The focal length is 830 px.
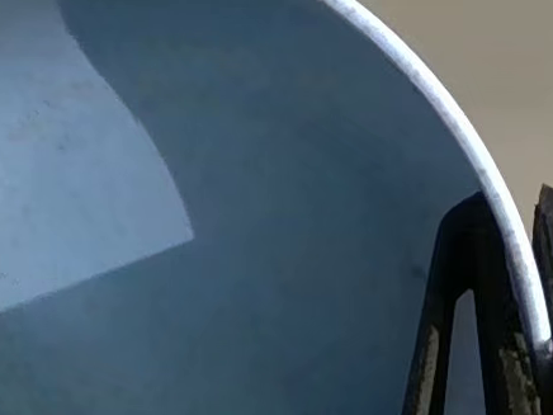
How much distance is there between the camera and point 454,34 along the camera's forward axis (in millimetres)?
210

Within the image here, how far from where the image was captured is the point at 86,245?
18.7cm

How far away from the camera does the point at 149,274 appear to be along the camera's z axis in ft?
0.61

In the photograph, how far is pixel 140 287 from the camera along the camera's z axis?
0.615 ft

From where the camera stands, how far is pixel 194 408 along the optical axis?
0.610ft

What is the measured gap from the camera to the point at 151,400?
188mm

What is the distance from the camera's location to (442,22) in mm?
210

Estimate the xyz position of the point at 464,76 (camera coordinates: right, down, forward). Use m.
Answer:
(0.050, -0.035, 0.214)

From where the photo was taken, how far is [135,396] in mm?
189

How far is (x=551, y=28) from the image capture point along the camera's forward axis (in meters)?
0.20

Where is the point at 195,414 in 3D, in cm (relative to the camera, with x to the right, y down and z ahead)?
(-1.7, 4.6, 18.6)

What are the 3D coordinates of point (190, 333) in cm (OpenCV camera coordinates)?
(-1.8, 2.8, 18.5)
